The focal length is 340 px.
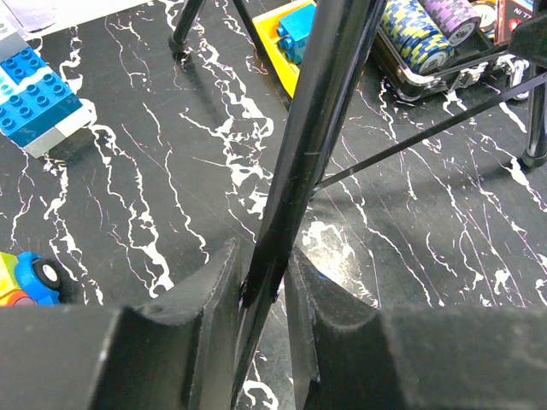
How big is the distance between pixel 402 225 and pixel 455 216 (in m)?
0.05

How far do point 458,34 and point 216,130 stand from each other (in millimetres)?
247

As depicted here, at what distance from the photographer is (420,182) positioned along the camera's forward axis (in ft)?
0.97

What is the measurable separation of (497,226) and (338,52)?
27.6 cm

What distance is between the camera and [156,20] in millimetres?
363

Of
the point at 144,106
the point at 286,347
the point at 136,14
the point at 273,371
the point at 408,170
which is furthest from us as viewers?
the point at 136,14

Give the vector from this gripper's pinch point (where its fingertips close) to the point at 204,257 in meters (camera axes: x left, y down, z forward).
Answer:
(0.049, 0.022, 0.124)

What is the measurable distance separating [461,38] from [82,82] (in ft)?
1.24

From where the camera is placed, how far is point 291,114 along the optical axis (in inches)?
3.59

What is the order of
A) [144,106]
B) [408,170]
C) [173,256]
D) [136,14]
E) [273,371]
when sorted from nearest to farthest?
[273,371], [173,256], [408,170], [144,106], [136,14]

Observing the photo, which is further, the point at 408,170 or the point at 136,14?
the point at 136,14

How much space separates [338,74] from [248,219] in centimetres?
21.0

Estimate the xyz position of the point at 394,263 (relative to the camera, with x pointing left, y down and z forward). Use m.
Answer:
(-0.103, 0.045, 0.271)

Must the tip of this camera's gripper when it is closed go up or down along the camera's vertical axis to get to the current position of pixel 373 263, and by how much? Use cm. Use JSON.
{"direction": "down", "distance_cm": 2.7}

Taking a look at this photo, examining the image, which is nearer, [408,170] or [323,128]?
[323,128]

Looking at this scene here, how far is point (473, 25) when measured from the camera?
0.31 meters

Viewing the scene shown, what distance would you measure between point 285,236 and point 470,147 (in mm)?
276

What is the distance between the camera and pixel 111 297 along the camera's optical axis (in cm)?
26.2

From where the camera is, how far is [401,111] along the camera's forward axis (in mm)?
321

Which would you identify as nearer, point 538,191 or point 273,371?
point 273,371

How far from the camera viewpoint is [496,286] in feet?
0.87

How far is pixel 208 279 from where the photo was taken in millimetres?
96

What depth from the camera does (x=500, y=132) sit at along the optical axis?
312mm

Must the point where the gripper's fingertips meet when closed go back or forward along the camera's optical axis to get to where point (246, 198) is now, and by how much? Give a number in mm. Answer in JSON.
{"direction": "forward", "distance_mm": 142}

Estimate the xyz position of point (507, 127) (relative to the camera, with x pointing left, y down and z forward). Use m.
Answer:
(-0.228, -0.076, 0.314)

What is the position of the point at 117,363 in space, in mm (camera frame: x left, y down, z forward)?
(14, 14, 30)

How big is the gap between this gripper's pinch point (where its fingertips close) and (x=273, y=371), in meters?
0.14
